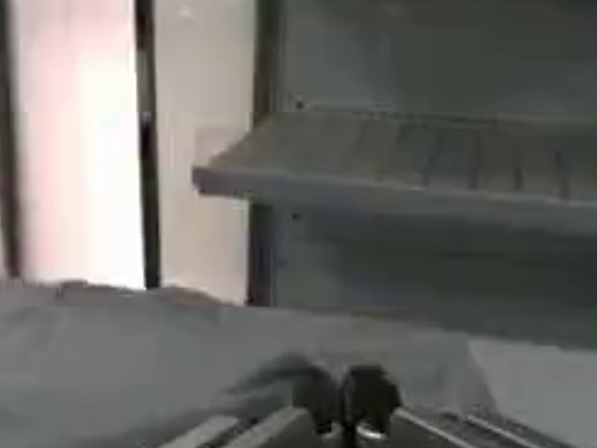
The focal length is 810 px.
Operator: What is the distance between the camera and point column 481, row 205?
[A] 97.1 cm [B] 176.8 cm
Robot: A
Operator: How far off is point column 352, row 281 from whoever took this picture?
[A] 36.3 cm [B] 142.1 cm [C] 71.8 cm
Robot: B
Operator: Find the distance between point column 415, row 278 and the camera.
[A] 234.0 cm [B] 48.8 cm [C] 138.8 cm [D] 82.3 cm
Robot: C
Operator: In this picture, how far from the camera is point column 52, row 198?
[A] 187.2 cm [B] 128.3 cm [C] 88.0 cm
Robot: A
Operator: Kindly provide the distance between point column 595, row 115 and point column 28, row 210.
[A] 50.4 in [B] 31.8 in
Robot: A
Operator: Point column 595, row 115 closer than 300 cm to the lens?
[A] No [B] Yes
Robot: B
